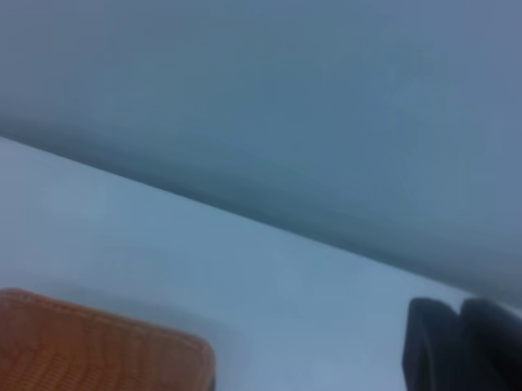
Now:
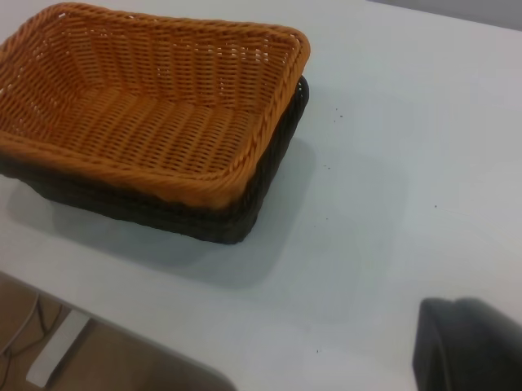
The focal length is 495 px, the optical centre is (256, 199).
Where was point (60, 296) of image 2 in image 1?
out of view
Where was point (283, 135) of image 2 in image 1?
out of view
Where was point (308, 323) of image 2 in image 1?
out of view
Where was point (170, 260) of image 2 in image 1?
out of view
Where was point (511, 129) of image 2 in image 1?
out of view
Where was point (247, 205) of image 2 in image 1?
out of view
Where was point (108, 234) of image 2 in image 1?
out of view
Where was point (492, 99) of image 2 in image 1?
[335, 370]
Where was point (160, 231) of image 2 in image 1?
out of view
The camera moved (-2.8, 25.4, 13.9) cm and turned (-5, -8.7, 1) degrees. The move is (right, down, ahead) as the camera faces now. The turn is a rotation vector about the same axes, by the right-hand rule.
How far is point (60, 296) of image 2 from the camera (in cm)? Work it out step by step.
In image 1: out of view, so can't triangulate
Depth by eye: about 39.0 cm
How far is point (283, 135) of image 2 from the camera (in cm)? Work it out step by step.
In image 1: out of view, so can't triangulate
Depth by eye: about 37.4 cm
